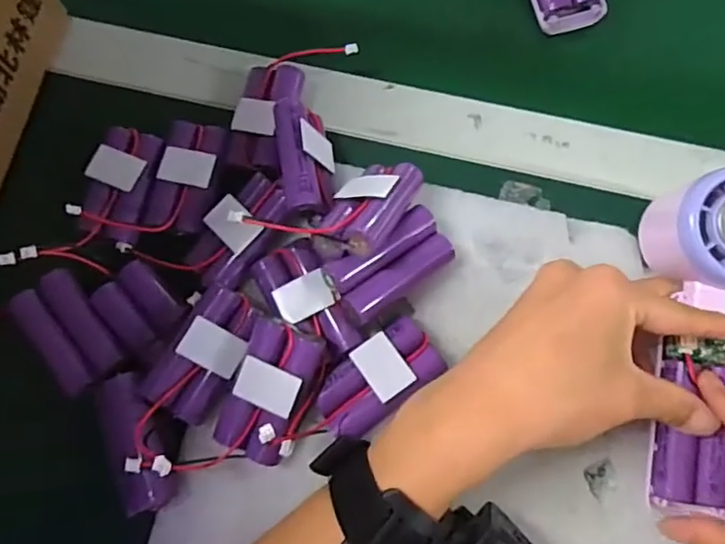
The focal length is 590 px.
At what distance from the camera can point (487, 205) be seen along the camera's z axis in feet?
1.09

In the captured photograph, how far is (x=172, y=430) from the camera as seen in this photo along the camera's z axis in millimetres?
301

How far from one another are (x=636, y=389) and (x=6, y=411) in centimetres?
38.1

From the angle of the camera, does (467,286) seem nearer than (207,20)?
Yes

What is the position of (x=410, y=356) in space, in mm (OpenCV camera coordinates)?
(24, 42, 294)

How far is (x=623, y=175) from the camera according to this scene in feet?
1.10

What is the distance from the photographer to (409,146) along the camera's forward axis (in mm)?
353

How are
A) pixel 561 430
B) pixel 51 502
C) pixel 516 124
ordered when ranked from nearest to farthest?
pixel 561 430 < pixel 516 124 < pixel 51 502

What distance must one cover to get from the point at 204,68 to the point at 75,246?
14.1 centimetres

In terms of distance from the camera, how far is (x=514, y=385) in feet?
0.77

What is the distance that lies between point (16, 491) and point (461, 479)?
329 millimetres

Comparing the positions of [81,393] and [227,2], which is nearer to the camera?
[81,393]

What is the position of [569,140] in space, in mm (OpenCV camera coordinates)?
(126, -79, 348)

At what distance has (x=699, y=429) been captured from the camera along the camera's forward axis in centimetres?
26.4

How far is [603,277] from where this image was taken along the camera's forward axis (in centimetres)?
24.8

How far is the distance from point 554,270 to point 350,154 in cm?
14.8

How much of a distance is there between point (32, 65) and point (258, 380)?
25.0cm

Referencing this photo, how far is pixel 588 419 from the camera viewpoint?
0.24 meters

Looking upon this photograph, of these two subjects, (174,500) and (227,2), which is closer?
(174,500)

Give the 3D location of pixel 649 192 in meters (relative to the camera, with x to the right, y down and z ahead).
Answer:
(0.165, -0.046, 0.327)

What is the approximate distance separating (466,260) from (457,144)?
0.08 m

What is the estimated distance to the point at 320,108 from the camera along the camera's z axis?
0.35 meters

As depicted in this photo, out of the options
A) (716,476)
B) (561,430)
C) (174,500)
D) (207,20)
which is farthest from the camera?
(207,20)
